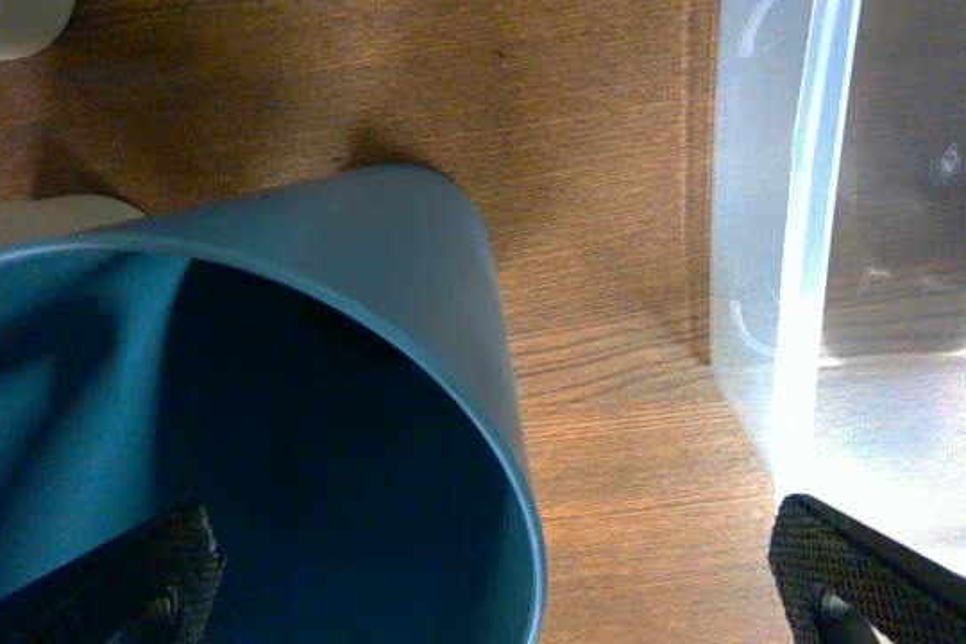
Q: Work out how far the gripper fingertips are from the container at x=889, y=315. In mm, please. No need to be exact. Spell it out.
A: two hundred seventeen millimetres
